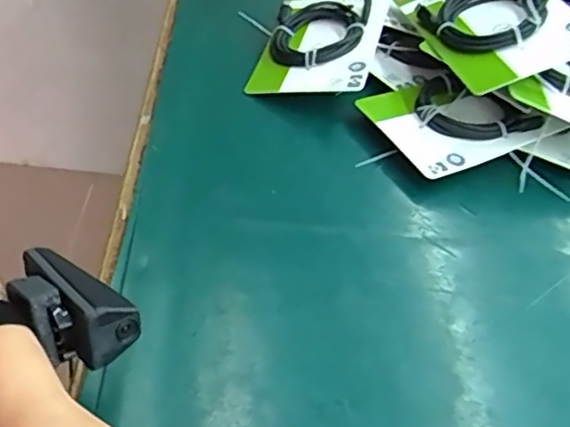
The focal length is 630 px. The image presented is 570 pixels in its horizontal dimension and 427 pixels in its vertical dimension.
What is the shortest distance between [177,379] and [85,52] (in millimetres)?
1021

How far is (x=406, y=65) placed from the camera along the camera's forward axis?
564mm

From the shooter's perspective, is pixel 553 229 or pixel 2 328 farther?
pixel 553 229

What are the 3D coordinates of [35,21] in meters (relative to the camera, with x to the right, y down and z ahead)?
(-0.484, -0.372, 1.184)

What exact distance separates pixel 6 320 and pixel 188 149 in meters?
0.235

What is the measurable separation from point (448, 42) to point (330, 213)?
0.178 metres

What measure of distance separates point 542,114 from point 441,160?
0.089 m

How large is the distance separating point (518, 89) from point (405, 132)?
0.277 ft

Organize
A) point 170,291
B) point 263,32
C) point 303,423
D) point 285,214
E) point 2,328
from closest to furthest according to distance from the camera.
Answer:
point 2,328 < point 303,423 < point 170,291 < point 285,214 < point 263,32

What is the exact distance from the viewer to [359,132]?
51.3 centimetres

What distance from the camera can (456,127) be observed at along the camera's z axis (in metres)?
0.497

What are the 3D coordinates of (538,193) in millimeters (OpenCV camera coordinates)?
(191, -15, 497)

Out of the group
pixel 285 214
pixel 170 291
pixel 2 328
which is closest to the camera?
pixel 2 328

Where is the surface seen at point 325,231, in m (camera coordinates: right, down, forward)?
(0.027, 0.012, 0.429)

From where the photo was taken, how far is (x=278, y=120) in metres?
0.517

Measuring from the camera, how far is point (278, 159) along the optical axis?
18.94 inches

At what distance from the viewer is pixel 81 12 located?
1.174 metres

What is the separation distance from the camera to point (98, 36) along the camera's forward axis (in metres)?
1.197

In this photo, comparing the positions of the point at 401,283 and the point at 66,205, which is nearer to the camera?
the point at 401,283

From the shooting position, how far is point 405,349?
0.368 m

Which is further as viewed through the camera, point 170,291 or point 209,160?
point 209,160

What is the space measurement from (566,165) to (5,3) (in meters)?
1.063

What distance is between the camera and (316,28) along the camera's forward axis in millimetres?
576
